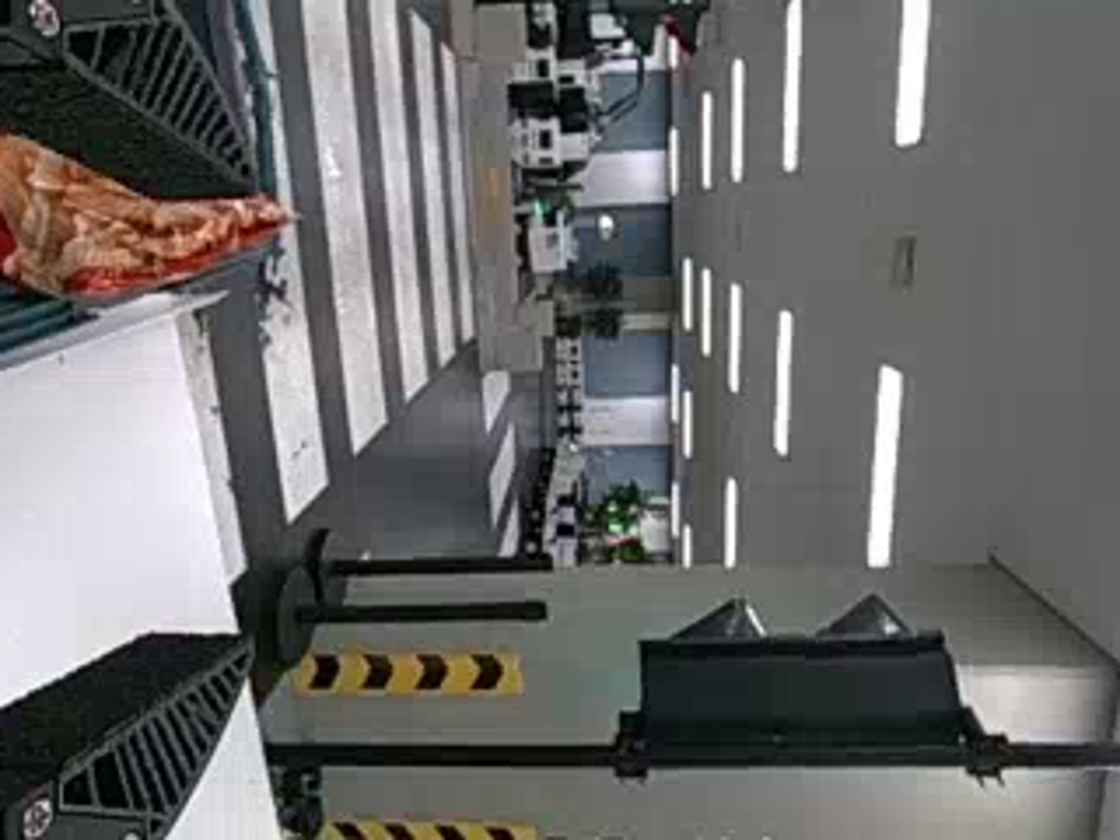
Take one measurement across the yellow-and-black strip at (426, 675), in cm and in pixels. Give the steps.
Actual size ≈ 77.2 cm
Edges: (295, 675), (519, 675)
Size in the image = 519 - 295 = 224 px
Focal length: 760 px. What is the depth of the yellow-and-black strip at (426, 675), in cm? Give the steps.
Distance = focal length · actual size / size in the image = 760 · 77.2 / 224 = 261.9 cm
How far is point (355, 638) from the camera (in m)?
2.72
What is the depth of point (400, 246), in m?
4.21
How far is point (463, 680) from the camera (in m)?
2.54
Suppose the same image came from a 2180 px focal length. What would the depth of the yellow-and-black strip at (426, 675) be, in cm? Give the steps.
Distance = focal length · actual size / size in the image = 2180 · 77.2 / 224 = 751.3 cm
